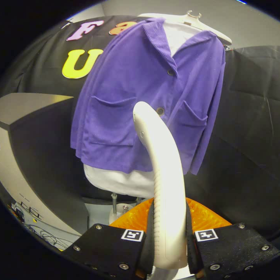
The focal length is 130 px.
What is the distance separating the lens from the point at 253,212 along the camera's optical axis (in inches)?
13.31

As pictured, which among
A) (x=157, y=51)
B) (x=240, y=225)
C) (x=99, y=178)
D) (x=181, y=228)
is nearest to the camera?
(x=240, y=225)

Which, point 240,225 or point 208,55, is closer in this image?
point 240,225

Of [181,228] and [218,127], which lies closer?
[181,228]

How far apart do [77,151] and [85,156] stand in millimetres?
45

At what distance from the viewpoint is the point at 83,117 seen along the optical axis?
0.33 m

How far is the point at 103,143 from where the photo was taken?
1.146 feet

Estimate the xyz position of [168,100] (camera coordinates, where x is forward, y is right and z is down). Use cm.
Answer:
(30.1, 6.7, -11.5)

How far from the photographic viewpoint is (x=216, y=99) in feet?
1.03

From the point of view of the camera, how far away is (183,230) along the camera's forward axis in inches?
2.88

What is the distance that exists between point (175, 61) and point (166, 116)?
0.18 metres

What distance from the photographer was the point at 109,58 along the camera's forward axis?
0.898 feet

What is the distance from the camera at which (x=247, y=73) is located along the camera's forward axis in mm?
507

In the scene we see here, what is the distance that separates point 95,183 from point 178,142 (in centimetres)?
33.8

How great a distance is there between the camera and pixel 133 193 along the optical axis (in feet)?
1.45

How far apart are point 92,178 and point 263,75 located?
1.07 metres

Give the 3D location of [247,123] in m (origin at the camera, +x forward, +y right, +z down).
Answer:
(0.503, 0.572, -0.112)
